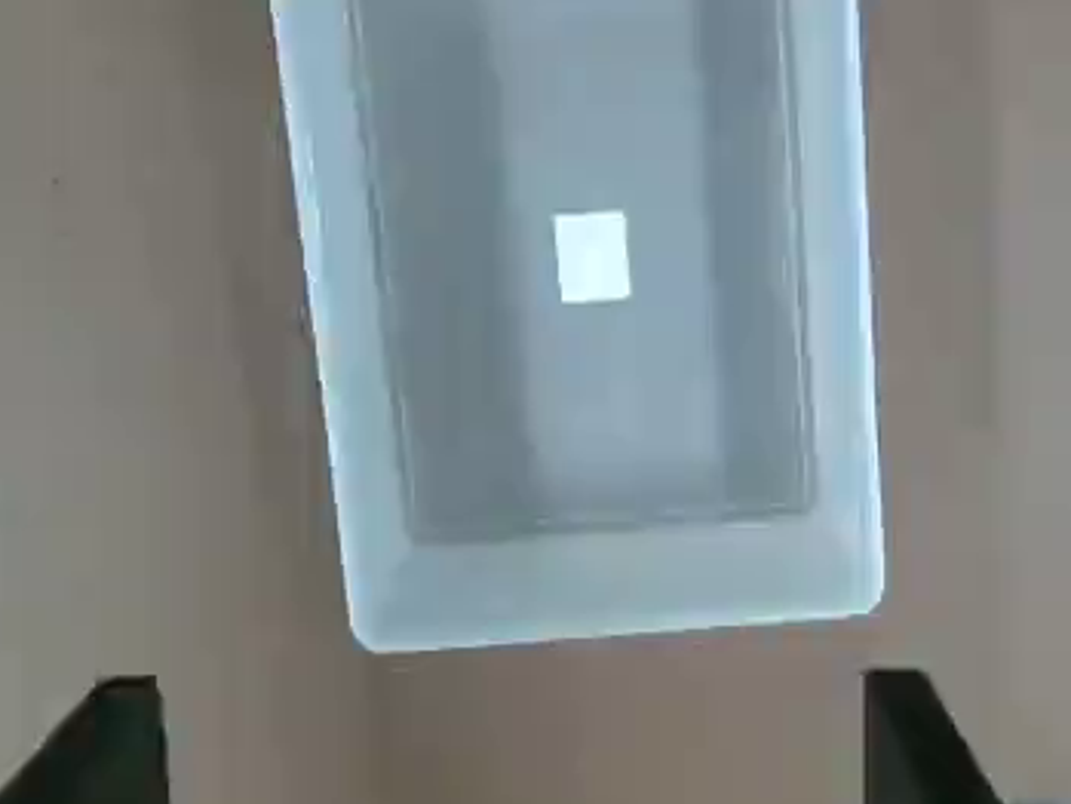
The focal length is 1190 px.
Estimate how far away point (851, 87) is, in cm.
49.7
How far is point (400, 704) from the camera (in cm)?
64.8
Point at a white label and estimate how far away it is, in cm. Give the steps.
Location: (590, 240)
Edges: (588, 212), (596, 301)
Span in the image = sqrt((596 - 588)**2 + (301 - 212)**2) = 89 px
True span ~ 4.6 cm
Distance from the camera = focal length * true span / span in the image = 1190 * 4.6 / 89 = 61.5 cm
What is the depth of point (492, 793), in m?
0.656
